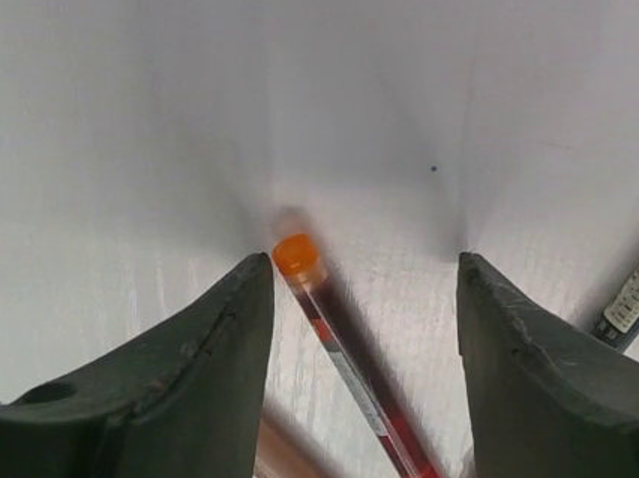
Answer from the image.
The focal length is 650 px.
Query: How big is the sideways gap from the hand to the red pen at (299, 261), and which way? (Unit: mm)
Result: 15 millimetres left.
